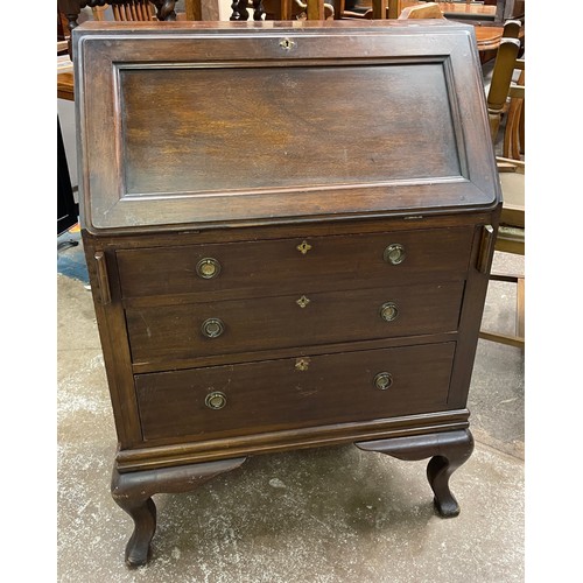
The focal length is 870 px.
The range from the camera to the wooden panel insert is 1.63 m.
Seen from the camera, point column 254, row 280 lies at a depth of 1.61 m.
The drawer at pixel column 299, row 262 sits 1.61 m from the camera.
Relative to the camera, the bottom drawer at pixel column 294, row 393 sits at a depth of 1.77 m.
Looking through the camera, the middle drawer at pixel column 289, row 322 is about 1.67 m away.
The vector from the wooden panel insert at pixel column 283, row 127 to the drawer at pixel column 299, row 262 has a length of 0.26 m.
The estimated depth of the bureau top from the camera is 1.63 m.
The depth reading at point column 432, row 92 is 1.68 m.
